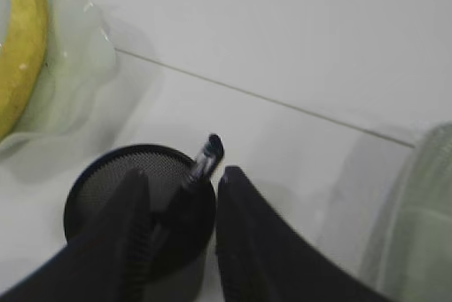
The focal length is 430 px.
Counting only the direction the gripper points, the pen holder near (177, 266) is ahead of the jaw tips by six centimetres.
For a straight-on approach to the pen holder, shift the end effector zero centimetres to the left and ten centimetres down.
